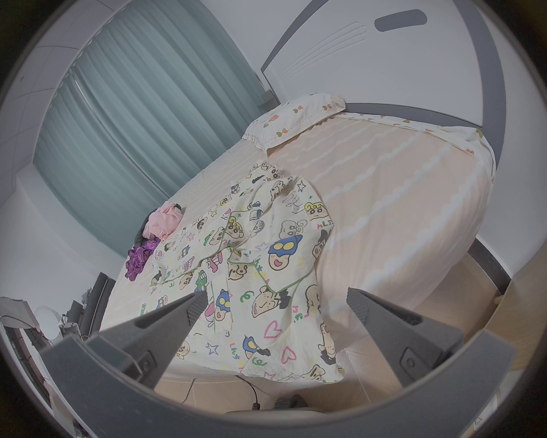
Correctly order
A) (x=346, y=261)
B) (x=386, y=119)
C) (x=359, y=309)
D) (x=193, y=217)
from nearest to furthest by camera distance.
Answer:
1. (x=359, y=309)
2. (x=346, y=261)
3. (x=386, y=119)
4. (x=193, y=217)

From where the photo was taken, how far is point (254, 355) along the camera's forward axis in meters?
0.151

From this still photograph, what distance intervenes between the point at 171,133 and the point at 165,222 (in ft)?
4.257

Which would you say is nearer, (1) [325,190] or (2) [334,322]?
(2) [334,322]

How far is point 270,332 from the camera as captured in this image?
0.474 feet

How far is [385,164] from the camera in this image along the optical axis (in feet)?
0.752

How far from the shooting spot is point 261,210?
308mm

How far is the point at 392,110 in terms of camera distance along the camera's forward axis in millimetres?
320

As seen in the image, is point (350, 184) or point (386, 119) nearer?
point (350, 184)

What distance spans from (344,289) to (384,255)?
66 mm

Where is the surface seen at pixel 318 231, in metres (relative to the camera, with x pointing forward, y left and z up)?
(0.196, -0.060, -0.017)

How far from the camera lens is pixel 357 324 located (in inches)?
5.17

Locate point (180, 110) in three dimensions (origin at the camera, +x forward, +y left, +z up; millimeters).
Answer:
(1145, 949, 1105)

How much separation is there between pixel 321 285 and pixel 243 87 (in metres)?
1.842

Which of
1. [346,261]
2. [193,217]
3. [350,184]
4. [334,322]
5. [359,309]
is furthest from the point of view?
[193,217]

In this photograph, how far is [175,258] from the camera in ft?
1.352

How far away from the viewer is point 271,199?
0.303m

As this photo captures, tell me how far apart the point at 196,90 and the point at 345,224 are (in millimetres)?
1794

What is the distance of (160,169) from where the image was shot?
1398 millimetres

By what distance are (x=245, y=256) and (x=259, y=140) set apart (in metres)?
0.517

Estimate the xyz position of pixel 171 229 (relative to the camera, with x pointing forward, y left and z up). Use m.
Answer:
(0.573, 0.448, -0.047)

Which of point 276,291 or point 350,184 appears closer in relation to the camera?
point 276,291

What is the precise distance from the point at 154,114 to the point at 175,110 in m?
0.239
